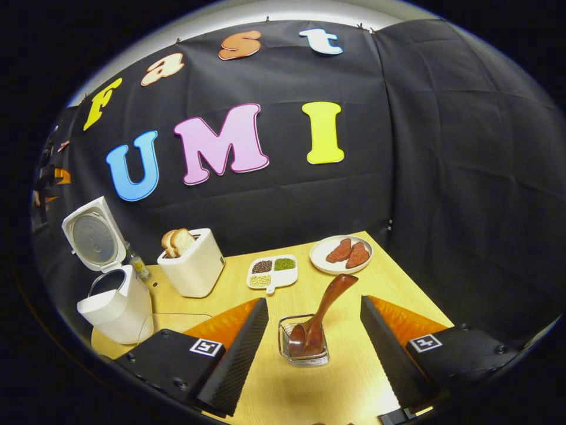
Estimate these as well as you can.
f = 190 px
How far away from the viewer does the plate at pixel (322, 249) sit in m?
0.622

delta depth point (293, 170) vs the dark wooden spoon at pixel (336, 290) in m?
0.509

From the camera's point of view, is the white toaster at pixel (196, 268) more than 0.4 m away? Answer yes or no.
yes

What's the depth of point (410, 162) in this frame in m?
0.690

